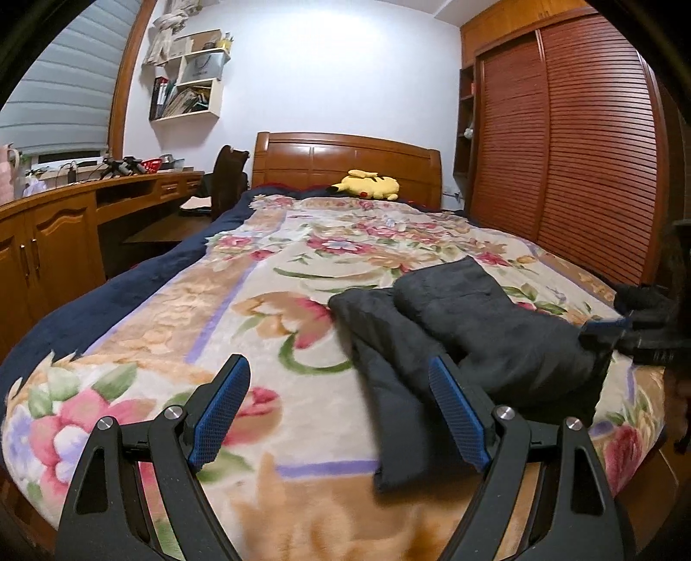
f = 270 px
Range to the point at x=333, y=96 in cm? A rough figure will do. Around 158 centimetres
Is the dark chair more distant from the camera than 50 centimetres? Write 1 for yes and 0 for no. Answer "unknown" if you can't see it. 1
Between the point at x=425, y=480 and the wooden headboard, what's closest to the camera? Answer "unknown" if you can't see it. The point at x=425, y=480
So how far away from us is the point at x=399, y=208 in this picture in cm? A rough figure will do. Around 154 centimetres
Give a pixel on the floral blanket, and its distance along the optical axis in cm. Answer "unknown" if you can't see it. x=259, y=302, 40 centimetres
